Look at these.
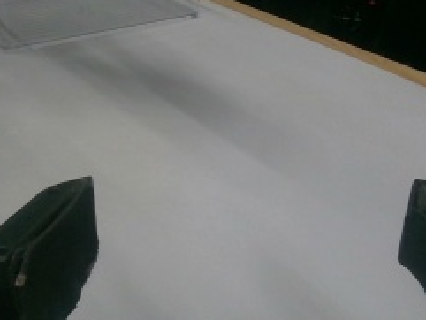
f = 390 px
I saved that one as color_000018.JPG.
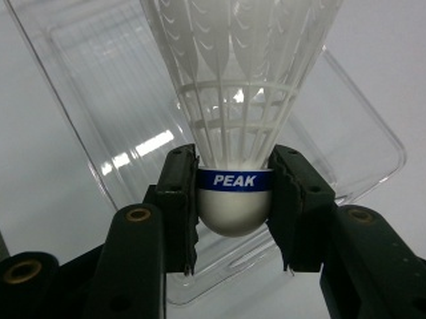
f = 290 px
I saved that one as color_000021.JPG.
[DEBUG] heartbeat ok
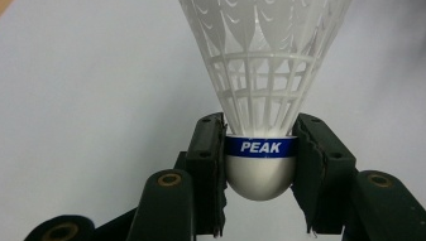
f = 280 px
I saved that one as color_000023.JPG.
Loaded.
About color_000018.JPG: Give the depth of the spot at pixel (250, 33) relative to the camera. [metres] Approximately 0.480 meters.
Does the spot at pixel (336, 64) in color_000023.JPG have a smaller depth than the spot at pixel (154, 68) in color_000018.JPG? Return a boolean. True
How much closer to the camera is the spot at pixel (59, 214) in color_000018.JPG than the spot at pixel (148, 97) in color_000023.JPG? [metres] 0.184 meters.
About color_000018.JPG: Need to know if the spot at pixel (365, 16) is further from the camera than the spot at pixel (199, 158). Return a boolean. True
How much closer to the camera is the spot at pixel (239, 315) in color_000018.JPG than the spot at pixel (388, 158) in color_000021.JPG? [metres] 0.072 meters.
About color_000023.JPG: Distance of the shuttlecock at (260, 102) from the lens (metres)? Approximately 0.071 meters.
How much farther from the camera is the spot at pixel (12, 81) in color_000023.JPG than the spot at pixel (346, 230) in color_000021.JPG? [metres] 0.207 meters.
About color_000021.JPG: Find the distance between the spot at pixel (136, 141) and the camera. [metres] Approximately 0.236 meters.
